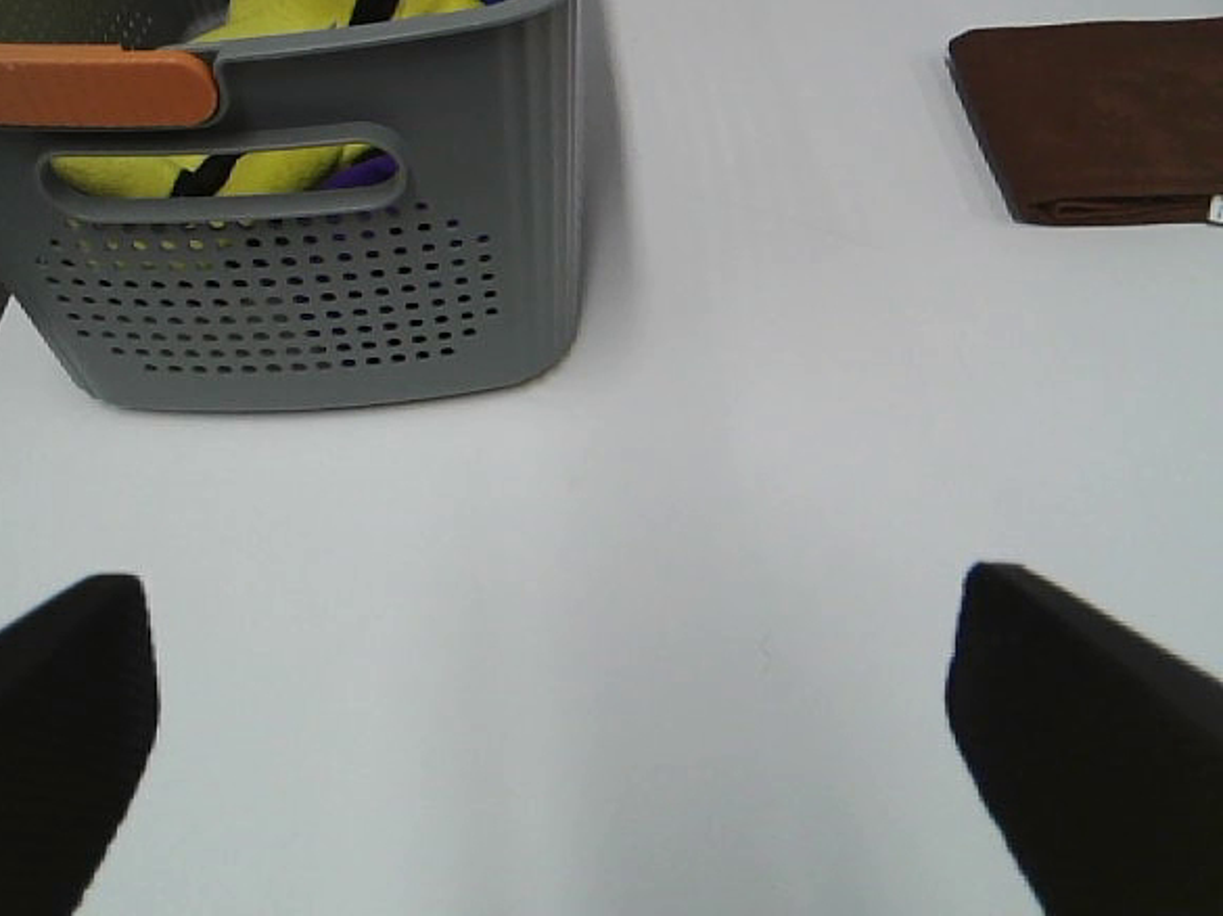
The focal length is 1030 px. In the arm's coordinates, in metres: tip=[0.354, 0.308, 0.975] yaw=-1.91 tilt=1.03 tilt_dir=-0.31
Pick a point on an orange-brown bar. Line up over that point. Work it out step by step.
Orange-brown bar: at (42, 82)
Spot straight below the gripper: below the image
Offset right in the image ≈ -0.144 m
Offset up in the image ≈ 0.194 m
Image right, in the arm's axes = (cos(yaw), sin(yaw)) = (cos(-1.91), sin(-1.91)) = (-0.333, -0.943)
Image up, in the arm's axes = (-sin(yaw), cos(yaw)) = (0.943, -0.333)
Move = offset right * image right + offset up * image up = -0.144 * (-0.333, -0.943) + 0.194 * (0.943, -0.333) = (0.231, 0.071) m
New position = tip + move = (0.354, 0.308) + (0.231, 0.071) = (0.585, 0.379) m
Length of the move = sqrt(0.231^2 + 0.071^2) = 0.242 m
Lined up before the move (within 0.02 m)? 0.242 >= 0.02, so no
